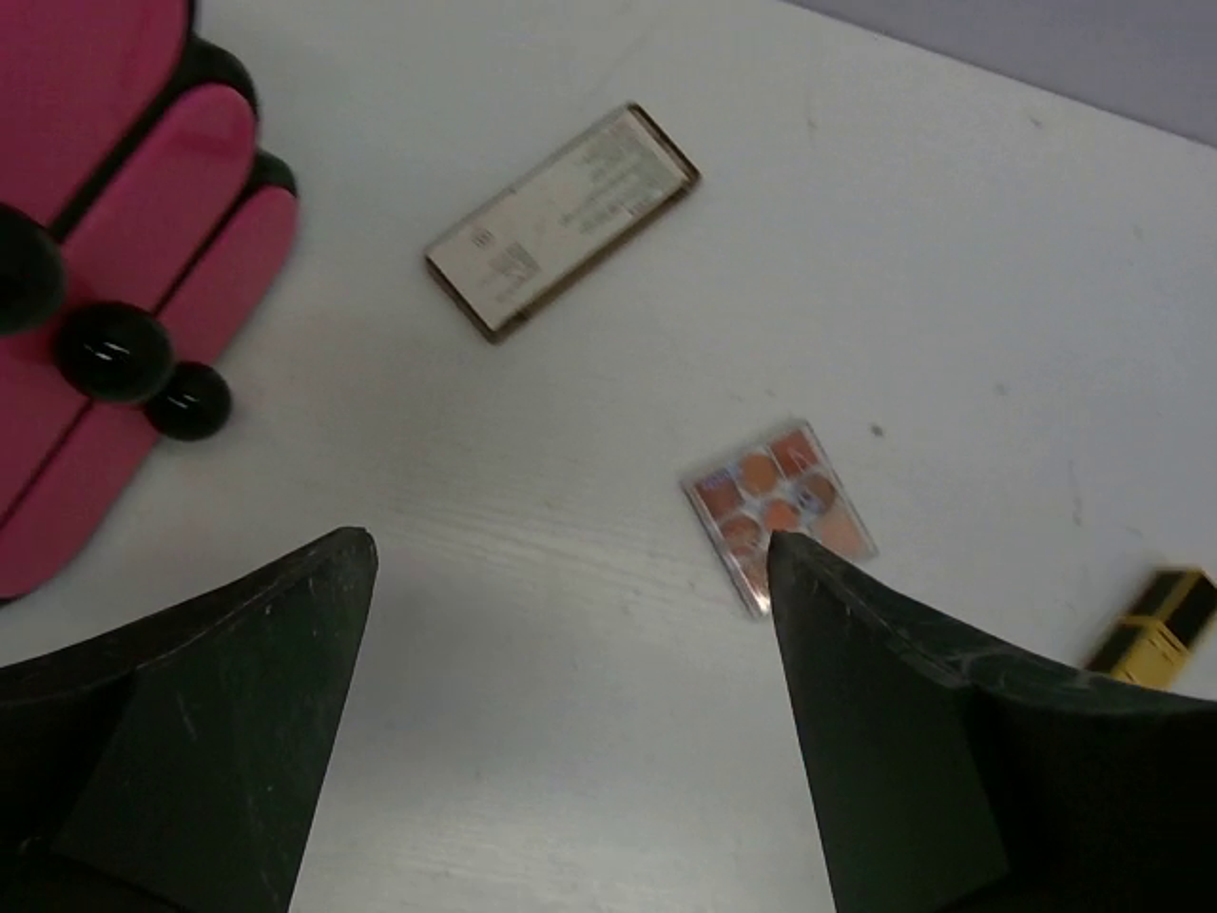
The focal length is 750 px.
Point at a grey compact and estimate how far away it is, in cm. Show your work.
Location: (563, 219)
Opposite edges: (530, 173), (592, 257)
Apparent size = √((592 − 530)² + (257 − 173)²) = 104 px
Physical size ≈ 4.8 cm
Distance = focal length × physical size ÷ apparent size = 750 × 4.8 ÷ 104 = 34.6 cm
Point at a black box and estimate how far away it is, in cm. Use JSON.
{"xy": [1138, 636], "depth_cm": 34.3}
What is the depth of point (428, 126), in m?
0.348
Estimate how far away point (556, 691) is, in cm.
31.5
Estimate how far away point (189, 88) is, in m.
0.212
